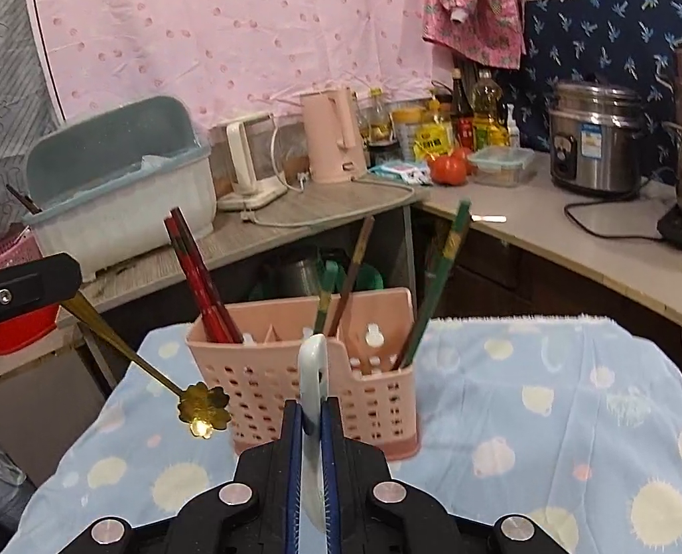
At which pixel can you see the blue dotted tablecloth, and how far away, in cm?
(562, 462), 30.3 cm

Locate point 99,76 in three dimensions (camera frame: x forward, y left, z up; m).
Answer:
(0.785, 0.569, 0.502)

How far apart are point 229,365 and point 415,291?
770 millimetres

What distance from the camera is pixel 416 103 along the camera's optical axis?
4.052 ft

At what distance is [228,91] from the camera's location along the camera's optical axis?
0.95 m

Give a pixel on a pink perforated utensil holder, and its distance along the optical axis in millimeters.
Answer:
(367, 401), 322 millimeters

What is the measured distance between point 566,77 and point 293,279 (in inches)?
39.25

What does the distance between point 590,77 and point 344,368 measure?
1014 millimetres

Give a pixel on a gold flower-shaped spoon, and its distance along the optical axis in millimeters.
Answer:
[204,405], 183 millimeters

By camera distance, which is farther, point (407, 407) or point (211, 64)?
point (211, 64)

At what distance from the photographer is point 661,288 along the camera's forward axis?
0.47 metres

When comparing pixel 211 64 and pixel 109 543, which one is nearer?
pixel 109 543

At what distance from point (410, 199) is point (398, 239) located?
0.477ft

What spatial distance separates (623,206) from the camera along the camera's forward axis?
758 millimetres

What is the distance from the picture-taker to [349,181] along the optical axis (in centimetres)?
102.9

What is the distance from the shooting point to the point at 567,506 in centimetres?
26.3

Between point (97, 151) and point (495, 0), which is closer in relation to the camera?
point (97, 151)

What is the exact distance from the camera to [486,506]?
11.24 inches

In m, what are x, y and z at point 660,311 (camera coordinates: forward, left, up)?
(0.448, -0.450, -0.036)

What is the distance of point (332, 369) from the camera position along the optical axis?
11.95 inches
